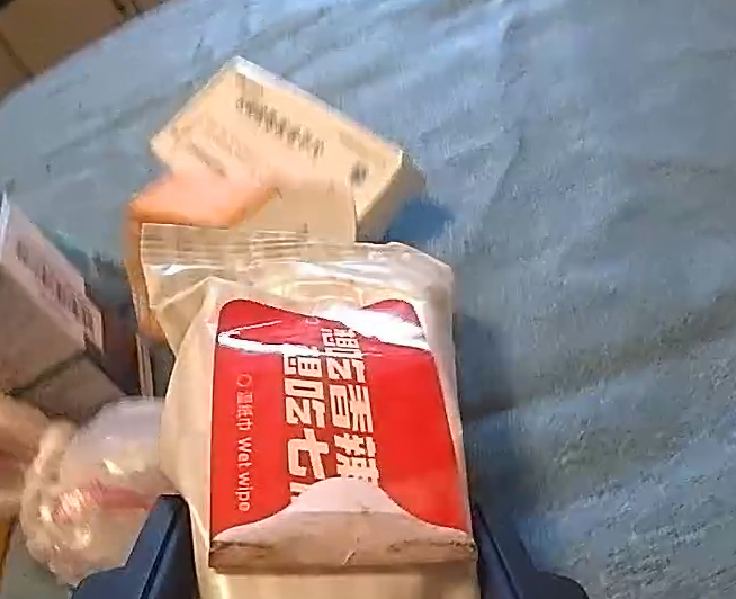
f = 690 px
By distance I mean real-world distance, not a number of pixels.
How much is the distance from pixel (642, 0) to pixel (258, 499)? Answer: 27.3 centimetres
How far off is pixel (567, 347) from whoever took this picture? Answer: 17.1 centimetres
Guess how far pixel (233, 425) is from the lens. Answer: 11.3 centimetres
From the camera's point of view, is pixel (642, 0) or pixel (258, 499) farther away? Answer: Pixel (642, 0)
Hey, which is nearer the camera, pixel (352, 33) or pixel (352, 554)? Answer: Pixel (352, 554)
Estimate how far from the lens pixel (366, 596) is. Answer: 9.8 centimetres
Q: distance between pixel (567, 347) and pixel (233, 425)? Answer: 9.4 centimetres
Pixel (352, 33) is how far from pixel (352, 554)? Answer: 31.4 centimetres
